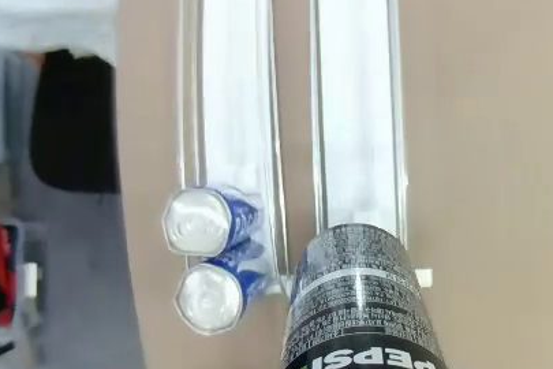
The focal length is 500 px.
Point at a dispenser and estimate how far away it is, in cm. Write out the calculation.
Location: (354, 99)
Endpoints: (313, 82), (399, 80)
Span in the image = sqrt((399 - 313)**2 + (82 - 80)**2) = 86 px
Real span ~ 8.2 cm
Depth = focal length * real span / span in the image = 500 * 8.2 / 86 = 47.7 cm
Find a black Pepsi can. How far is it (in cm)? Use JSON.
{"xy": [359, 334], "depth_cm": 13.4}
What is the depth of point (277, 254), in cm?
47.7
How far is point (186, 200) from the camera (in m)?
0.339
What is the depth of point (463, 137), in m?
0.462
